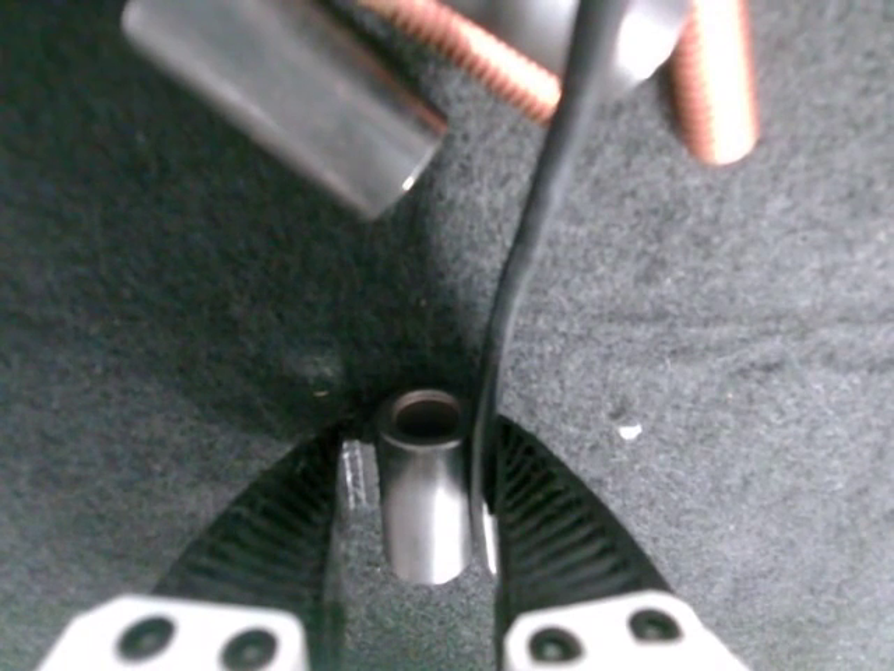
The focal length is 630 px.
camera range to the sleeve at (422, 510) - 5 in
